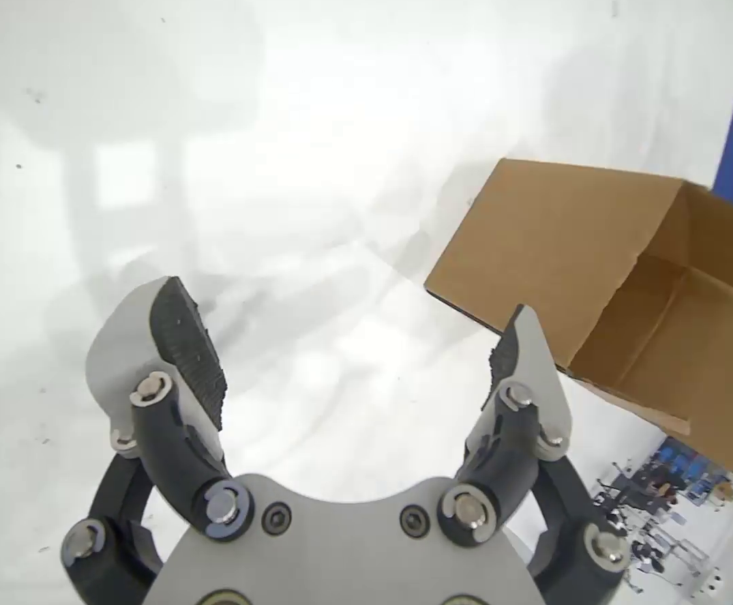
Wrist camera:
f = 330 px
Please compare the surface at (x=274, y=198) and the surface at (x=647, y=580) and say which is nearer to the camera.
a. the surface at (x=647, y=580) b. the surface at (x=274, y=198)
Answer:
b
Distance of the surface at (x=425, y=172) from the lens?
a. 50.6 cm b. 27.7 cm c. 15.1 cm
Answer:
c
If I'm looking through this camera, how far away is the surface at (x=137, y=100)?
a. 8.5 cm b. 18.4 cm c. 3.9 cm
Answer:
a
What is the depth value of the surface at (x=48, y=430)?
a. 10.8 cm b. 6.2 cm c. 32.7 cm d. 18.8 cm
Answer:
a
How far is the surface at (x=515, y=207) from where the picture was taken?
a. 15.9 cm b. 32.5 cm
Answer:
a
